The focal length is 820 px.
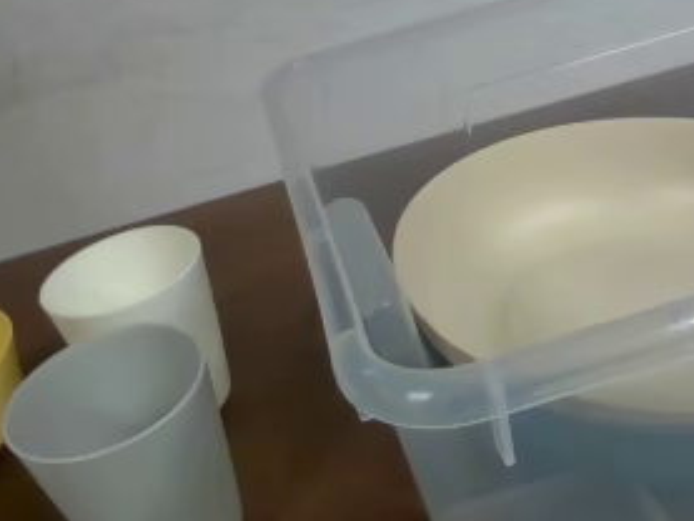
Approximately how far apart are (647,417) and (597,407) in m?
0.014

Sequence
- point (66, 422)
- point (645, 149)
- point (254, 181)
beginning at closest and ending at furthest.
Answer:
point (66, 422) < point (645, 149) < point (254, 181)

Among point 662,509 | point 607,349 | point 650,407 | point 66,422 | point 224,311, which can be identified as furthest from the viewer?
point 224,311

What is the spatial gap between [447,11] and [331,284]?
43.0 centimetres

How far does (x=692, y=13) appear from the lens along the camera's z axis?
41.2cm

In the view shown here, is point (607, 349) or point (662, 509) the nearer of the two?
point (607, 349)

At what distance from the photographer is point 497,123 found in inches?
16.60

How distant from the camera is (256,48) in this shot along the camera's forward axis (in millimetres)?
582

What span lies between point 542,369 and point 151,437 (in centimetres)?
15.1

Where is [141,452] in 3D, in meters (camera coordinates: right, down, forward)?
(-0.069, 0.064, 0.273)

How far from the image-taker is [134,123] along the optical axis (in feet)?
1.951

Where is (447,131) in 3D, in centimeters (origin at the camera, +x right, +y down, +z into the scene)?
(5.1, -6.6, 41.7)

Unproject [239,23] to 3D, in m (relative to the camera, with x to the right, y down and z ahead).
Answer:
(-0.076, -0.167, 0.573)

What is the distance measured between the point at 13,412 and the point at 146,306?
2.81 inches

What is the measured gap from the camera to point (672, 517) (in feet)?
0.726

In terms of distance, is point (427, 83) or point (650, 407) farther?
point (427, 83)

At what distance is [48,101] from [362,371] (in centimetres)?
47.2

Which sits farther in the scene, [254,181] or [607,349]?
[254,181]

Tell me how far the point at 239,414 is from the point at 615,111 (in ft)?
0.822

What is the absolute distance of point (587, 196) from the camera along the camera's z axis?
0.402 meters

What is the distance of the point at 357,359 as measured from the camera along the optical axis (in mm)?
187

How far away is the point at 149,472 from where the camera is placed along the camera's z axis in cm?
27.9

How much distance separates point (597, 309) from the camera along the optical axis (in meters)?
0.357
